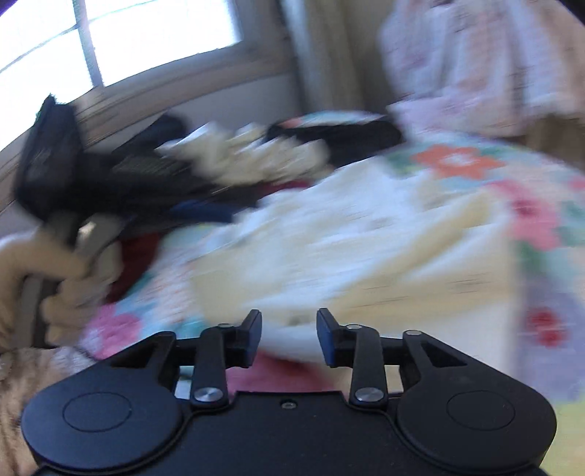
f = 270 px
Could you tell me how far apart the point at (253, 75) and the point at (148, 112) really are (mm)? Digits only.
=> 499
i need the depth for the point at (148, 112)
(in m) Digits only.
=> 0.804
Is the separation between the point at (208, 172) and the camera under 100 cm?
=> yes
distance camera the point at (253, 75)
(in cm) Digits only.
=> 101.6
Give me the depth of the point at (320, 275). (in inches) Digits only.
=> 9.7
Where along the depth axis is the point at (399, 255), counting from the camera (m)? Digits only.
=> 0.221
